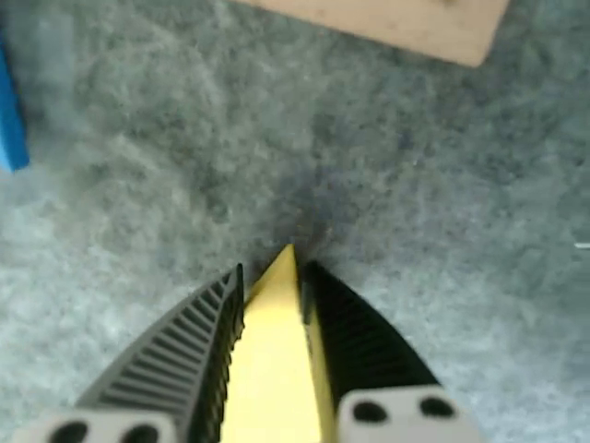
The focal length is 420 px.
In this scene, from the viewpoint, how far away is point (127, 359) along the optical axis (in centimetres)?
8.7

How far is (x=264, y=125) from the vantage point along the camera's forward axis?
10.0cm

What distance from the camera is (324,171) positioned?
10.4 cm

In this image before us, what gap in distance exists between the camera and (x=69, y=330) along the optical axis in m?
0.13

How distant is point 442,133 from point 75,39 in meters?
0.09

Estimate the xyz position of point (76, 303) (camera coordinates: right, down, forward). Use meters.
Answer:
(-0.062, 0.025, 0.125)

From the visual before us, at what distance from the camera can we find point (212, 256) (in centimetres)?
11.6

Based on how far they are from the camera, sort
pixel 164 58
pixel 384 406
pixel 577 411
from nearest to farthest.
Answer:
pixel 384 406 → pixel 164 58 → pixel 577 411

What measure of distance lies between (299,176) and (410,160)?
2.8cm

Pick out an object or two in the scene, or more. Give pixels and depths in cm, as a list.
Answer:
- square pale-wood tray [396, 22]: 8.4 cm

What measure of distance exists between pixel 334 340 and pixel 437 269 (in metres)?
0.04

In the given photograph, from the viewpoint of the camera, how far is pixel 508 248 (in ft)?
0.37

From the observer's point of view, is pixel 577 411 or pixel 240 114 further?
pixel 577 411

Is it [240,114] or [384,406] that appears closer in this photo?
[384,406]

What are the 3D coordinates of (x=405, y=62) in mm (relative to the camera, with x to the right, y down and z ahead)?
(27, -34, 94)

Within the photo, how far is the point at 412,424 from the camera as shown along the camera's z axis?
69mm

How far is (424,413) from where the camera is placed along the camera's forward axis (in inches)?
2.83

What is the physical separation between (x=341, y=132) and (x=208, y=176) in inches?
1.37
